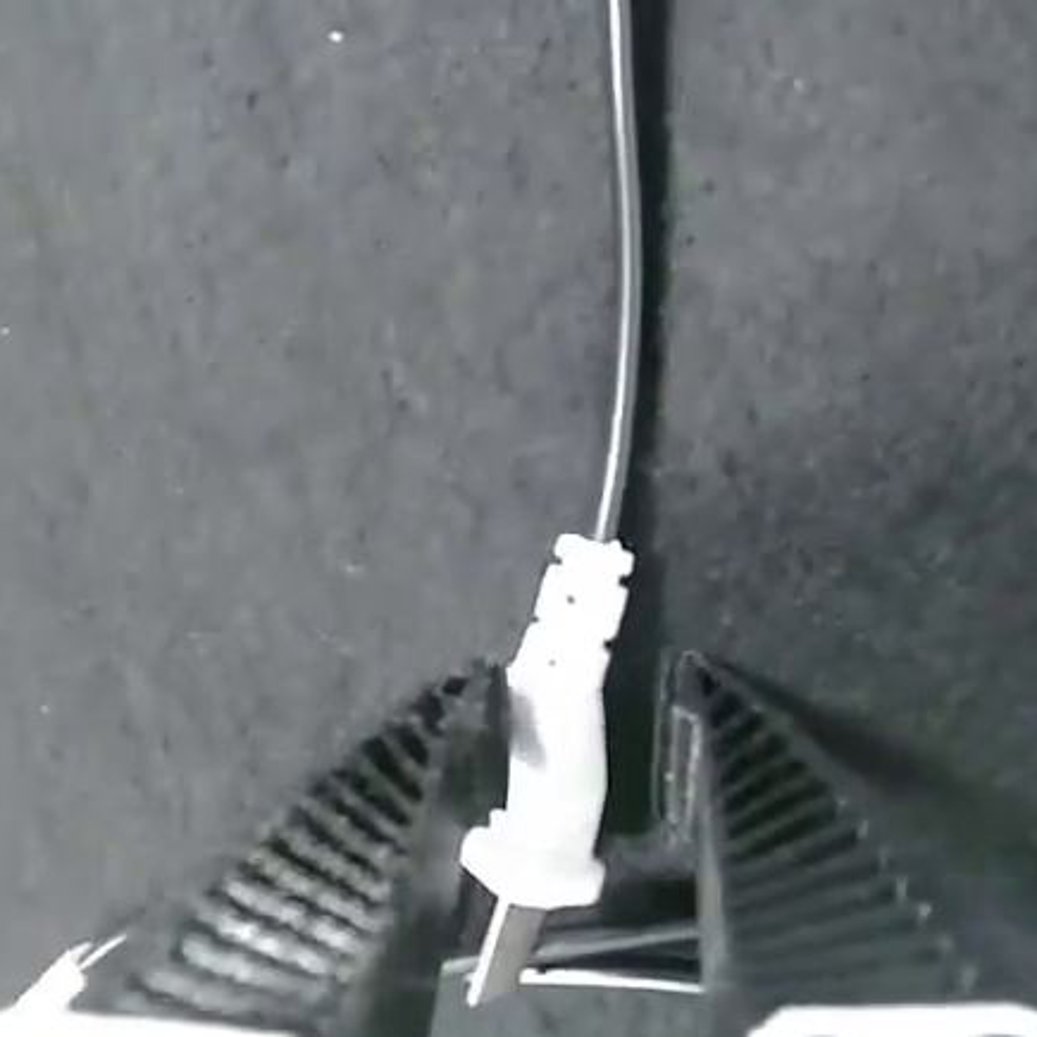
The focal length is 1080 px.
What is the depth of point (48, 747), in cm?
16.3
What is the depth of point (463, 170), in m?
0.122
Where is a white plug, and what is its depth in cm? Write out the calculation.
Position in the image: (551, 764)
Edge pixels: (523, 966), (563, 534)
Size in the image = √((563 - 523)² + (966 - 534)²) = 434 px
Physical size ≈ 5.3 cm
Depth = focal length · physical size / size in the image = 1080 · 5.3 / 434 = 13.2 cm
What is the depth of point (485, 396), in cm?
12.6
